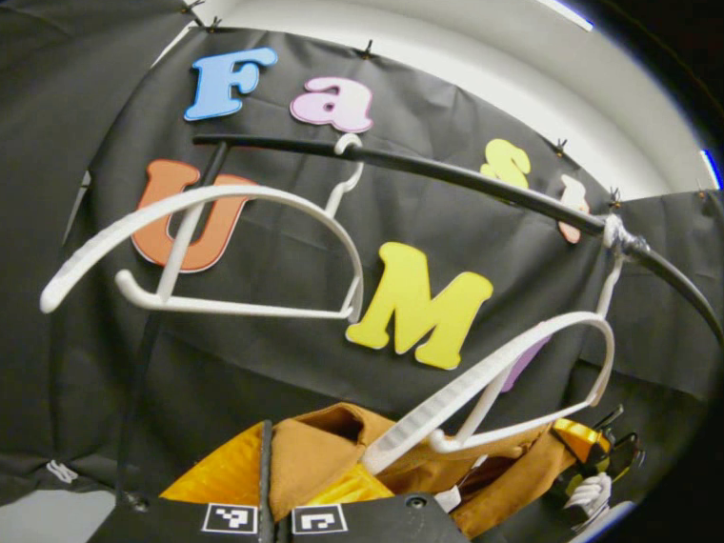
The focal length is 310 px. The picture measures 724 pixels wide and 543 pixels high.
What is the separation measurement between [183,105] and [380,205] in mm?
610

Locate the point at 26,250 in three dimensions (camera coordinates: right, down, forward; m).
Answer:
(-0.726, -0.078, 0.366)

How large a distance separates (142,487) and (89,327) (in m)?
0.692

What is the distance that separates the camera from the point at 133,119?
557 mm

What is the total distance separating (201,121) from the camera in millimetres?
624

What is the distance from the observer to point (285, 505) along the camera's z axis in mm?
63

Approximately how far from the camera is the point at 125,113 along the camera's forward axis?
0.544 meters

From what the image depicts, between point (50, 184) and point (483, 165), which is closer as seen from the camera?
point (50, 184)

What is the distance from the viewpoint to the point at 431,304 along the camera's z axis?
0.730m

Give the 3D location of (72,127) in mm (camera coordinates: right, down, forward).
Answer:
(-620, -414, 386)

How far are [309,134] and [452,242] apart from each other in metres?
0.462

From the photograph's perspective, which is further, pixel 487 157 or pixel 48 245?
pixel 487 157

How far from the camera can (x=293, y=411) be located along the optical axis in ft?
2.147

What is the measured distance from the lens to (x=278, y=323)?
2.151 ft

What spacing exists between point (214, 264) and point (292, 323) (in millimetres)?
234

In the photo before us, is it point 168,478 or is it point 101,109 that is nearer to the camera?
point 101,109

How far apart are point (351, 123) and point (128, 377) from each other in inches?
38.27

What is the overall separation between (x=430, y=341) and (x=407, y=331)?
0.231 ft

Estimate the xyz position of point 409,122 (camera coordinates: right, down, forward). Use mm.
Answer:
(156, -465, 757)

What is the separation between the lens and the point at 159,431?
598mm

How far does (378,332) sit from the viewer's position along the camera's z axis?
706 mm
